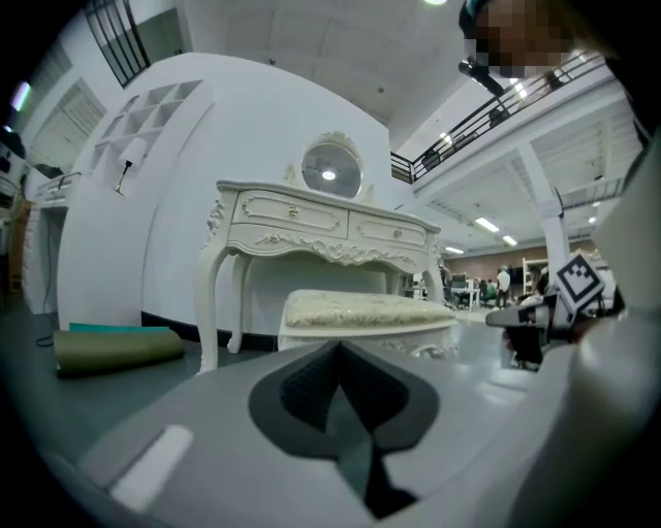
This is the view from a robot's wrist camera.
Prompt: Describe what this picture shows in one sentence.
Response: A fisheye view from a gripper shows an ornate white dressing table with a mirror and a cushioned stool against a white wall in a large indoor space, with a green roll on the floor to the left and people in the background.

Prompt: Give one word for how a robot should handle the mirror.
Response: Gently

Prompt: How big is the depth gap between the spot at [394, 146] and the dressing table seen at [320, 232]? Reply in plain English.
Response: 362.8 cm farther.

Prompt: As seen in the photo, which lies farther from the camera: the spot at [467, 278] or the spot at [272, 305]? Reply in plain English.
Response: Farther: the spot at [467, 278]

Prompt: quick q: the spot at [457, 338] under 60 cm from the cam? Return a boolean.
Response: False

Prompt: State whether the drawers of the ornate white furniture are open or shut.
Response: Both shut

